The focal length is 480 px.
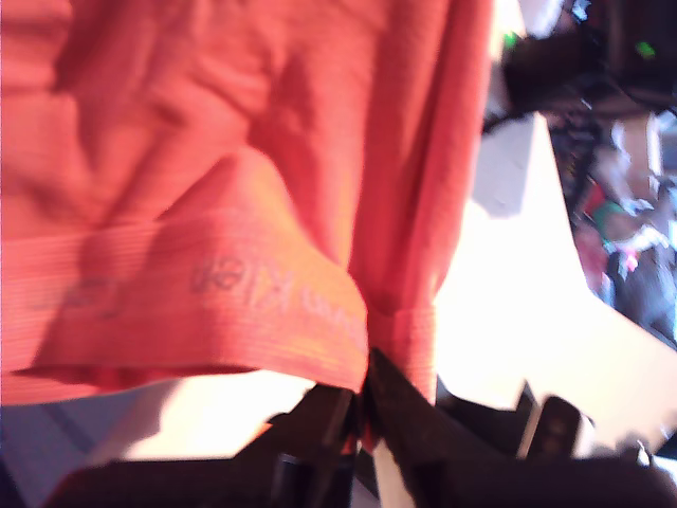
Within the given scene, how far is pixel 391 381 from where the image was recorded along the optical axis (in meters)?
0.108

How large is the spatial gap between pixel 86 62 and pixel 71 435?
0.438 ft

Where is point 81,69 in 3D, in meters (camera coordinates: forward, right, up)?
(0.156, -0.087, 0.063)

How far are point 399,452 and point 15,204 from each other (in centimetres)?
13.4

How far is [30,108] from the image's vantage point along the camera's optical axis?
0.481 ft

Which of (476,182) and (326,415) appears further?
(476,182)

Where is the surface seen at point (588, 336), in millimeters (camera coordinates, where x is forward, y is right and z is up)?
(696, 344, -105)

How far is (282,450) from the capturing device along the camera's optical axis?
81mm

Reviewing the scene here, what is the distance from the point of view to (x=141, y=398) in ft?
0.643

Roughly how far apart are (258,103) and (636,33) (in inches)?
11.55

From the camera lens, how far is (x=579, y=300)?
2.148 ft

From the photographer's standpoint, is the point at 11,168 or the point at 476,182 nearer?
the point at 11,168

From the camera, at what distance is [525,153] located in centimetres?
46.9

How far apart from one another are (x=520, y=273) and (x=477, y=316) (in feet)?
0.336

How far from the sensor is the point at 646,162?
7.612ft

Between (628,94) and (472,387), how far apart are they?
10.36 inches

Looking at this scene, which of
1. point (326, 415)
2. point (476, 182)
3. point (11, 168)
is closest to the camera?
point (326, 415)

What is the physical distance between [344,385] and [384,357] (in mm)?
22

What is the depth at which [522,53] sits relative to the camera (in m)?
0.390

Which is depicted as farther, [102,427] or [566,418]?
[566,418]

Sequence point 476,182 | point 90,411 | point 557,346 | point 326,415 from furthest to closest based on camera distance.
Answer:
point 557,346 > point 476,182 > point 90,411 > point 326,415

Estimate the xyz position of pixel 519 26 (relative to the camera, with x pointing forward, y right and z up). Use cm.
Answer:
(42.4, 14.9, 20.9)

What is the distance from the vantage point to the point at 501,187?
0.437 m
